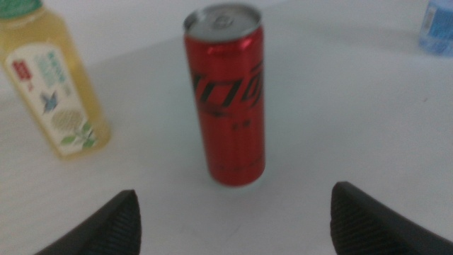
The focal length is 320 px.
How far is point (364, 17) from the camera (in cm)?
54.4
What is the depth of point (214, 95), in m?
0.223
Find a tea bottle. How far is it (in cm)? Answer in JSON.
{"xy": [52, 84], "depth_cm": 28.3}
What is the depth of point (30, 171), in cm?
34.3
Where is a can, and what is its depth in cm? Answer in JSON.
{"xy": [228, 95], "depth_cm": 22.1}
